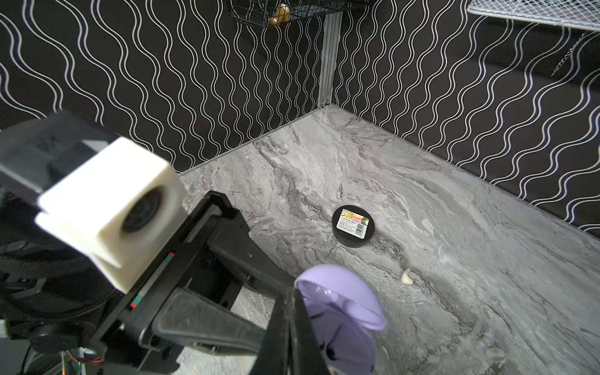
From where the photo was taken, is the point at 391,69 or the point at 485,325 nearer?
the point at 485,325

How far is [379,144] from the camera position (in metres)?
0.618

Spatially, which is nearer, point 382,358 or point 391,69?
point 382,358

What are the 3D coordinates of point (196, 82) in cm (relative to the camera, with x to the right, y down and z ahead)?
(-22.6, -22.4, 50.1)

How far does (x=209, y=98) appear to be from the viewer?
1.779 ft

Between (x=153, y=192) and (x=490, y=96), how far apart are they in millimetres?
673

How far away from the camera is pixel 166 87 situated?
0.465 meters

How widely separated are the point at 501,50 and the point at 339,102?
44.3 centimetres

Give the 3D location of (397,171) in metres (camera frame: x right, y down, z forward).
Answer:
(0.278, -0.029, 0.542)

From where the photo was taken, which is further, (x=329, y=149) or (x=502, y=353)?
(x=329, y=149)

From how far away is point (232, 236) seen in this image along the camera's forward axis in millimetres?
131

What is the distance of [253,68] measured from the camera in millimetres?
582

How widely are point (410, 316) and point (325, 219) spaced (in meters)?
0.204

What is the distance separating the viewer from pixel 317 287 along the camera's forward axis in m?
0.106

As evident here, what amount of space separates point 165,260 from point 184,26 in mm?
482

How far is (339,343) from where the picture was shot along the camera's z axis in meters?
0.097

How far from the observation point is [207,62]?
0.495 m
